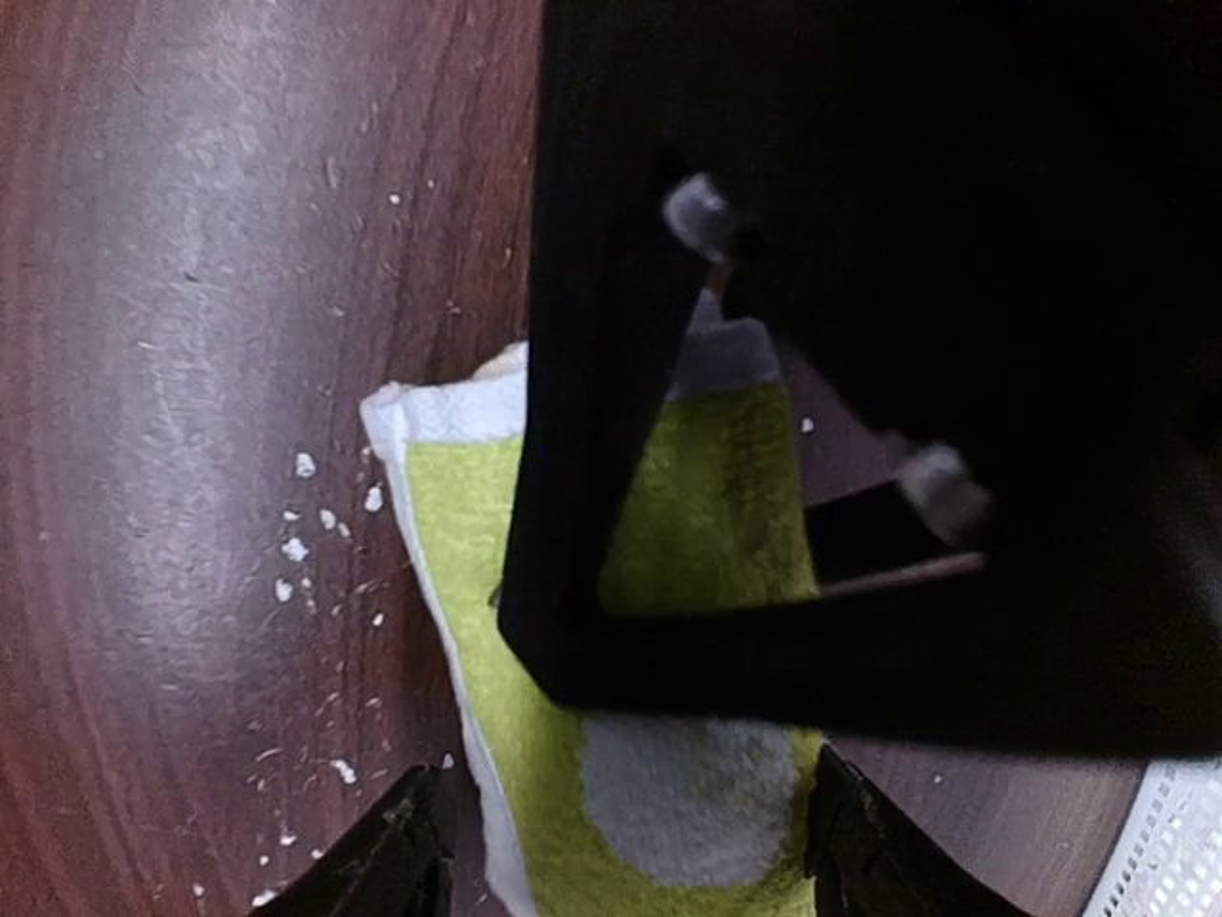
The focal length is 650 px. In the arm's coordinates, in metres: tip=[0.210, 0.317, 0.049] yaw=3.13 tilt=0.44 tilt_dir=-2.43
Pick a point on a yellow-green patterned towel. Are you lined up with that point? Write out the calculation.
Yellow-green patterned towel: pixel (625, 816)
Going straight down, the gripper lands at: (630, 801)
Offset right in the picture ~ -0.005 m
Offset up in the picture ~ 0.009 m (measured in the arm's xy plane; from this camera angle, the point appears below the landing spot)
Picture right, in the arm's axes = (cos(yaw), sin(yaw)) = (cos(3.13), sin(3.13)) = (-1.000, 0.012)
Picture up, in the arm's axes = (-sin(yaw), cos(yaw)) = (-0.012, -1.000)
Move = offset right * picture right + offset up * picture up = -0.005 * (-1.000, 0.012) + 0.009 * (-0.012, -1.000) = (0.005, -0.009) m
New position = tip + move = (0.210, 0.317) + (0.005, -0.009) = (0.215, 0.308) m
Distance to move = sqrt(0.005**2 + (-0.009)**2) = 0.010 m
Lined up (within 0.02 m)? 0.010 < 0.02, so yes
